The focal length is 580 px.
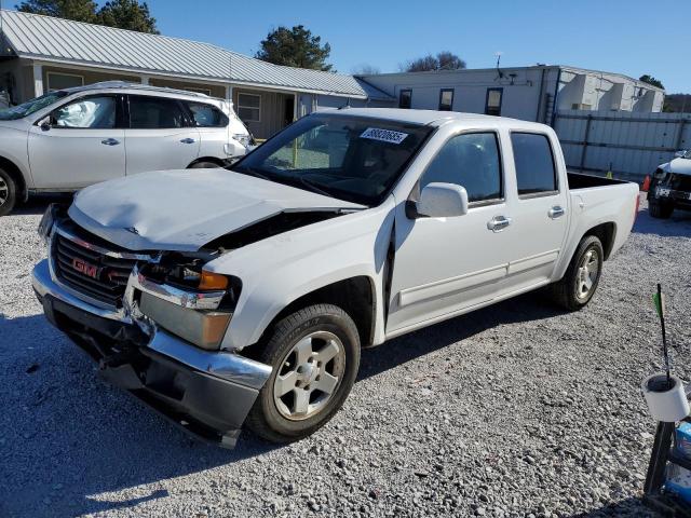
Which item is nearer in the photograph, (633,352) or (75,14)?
(633,352)

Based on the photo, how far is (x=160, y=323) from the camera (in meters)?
2.93

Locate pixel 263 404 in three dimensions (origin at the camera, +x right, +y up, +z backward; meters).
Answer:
(-0.42, -0.74, -3.00)

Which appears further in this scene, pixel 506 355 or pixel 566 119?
pixel 566 119

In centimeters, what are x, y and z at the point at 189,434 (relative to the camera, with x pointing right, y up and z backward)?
(-75, -84, -279)

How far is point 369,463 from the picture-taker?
10.5 feet

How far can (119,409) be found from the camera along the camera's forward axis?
3.50 m

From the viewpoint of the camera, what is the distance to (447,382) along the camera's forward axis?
13.8 ft

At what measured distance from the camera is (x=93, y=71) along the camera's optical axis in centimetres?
2180

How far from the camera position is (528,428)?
3.65 meters

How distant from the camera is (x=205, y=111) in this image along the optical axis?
30.8 ft

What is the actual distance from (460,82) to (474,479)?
28206 millimetres

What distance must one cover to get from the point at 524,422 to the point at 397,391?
0.84 meters

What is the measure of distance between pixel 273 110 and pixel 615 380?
85.5ft

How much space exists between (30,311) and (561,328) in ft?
15.3

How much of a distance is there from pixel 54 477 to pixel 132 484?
1.27ft

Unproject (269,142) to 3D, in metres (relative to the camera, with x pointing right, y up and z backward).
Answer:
(-0.62, 0.94, -4.76)

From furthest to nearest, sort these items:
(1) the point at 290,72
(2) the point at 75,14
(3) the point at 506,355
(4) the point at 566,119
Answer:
(2) the point at 75,14 > (1) the point at 290,72 > (4) the point at 566,119 > (3) the point at 506,355

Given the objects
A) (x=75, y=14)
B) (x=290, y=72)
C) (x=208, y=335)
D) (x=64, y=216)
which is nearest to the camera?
(x=208, y=335)

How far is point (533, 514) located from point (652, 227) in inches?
405

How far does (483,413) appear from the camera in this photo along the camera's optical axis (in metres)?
3.80

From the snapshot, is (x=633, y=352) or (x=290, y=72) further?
(x=290, y=72)

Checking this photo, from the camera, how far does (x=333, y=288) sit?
3.43m
